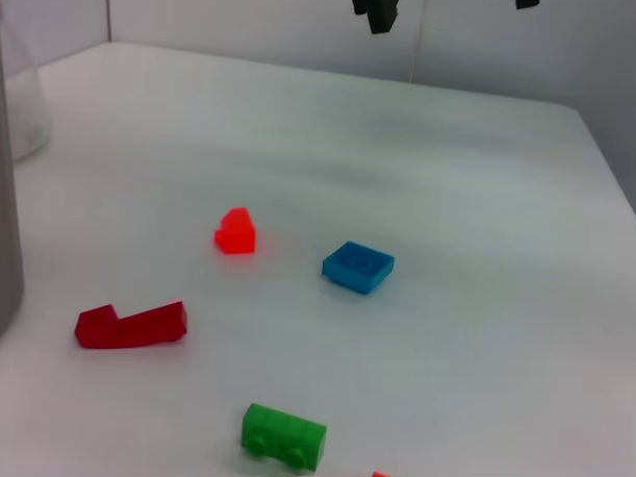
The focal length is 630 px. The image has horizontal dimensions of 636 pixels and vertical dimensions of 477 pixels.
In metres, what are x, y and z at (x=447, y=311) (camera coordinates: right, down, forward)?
(0.071, 0.040, 0.348)

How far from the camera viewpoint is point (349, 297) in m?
0.351

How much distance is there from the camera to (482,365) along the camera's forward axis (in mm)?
310

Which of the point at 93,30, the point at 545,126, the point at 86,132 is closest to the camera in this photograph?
the point at 86,132

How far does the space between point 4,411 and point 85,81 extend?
48.2 centimetres

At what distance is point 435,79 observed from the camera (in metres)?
0.802

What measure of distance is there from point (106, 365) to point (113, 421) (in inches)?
1.40

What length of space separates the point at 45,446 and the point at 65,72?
539mm

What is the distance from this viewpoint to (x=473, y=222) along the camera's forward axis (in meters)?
0.452

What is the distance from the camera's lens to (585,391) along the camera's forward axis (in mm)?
301

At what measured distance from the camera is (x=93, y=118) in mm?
568

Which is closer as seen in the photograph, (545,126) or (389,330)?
(389,330)

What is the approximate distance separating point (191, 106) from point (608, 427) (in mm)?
474

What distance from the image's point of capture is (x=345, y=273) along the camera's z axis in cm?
35.4

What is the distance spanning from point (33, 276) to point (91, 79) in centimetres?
38.8

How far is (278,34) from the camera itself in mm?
798

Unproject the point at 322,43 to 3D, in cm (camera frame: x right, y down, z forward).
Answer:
(0.5, -24.4, 79.6)

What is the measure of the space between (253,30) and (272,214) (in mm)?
440

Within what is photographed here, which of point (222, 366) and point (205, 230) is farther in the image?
point (205, 230)

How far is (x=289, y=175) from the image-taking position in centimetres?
49.6

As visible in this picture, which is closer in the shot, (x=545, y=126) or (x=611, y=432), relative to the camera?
(x=611, y=432)

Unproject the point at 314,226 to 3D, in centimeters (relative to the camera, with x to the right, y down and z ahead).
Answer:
(-0.2, -0.8, 42.3)

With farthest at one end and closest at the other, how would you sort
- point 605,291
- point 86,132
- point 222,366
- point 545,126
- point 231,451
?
1. point 545,126
2. point 86,132
3. point 605,291
4. point 222,366
5. point 231,451
